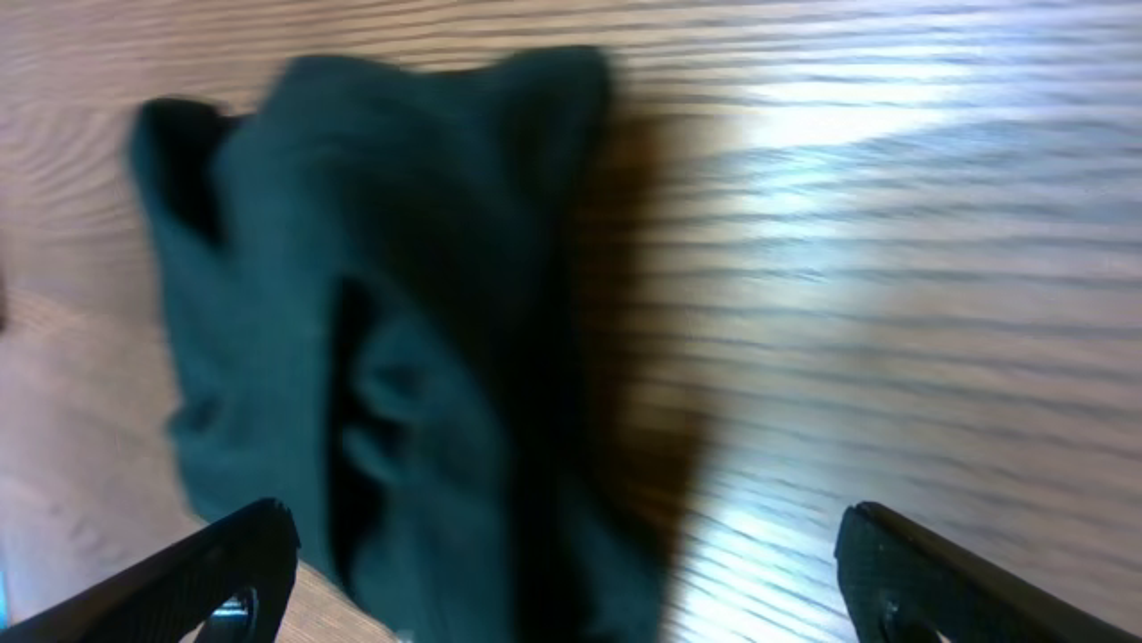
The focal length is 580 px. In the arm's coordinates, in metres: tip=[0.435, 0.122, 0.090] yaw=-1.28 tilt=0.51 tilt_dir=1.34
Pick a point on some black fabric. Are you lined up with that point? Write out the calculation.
Black fabric: at (359, 208)
Spot straight below the gripper: (707, 377)
Gap right in the image ≈ -0.064 m
Gap up in the image ≈ 0.052 m
Image right, in the arm's axes = (cos(yaw), sin(yaw)) = (cos(-1.28), sin(-1.28)) = (0.287, -0.958)
Image up, in the arm's axes = (-sin(yaw), cos(yaw)) = (0.958, 0.287)
Move = gap right × image right + gap up × image up = -0.064 × (0.287, -0.958) + 0.052 × (0.958, 0.287) = (0.031, 0.076) m
Target = tip + move = (0.435, 0.122) + (0.031, 0.076) = (0.466, 0.198) m
Distance to move = √(0.031² + 0.076²) = 0.082 m
Lined up (within 0.02 m)? 0.082 ≥ 0.02, so no
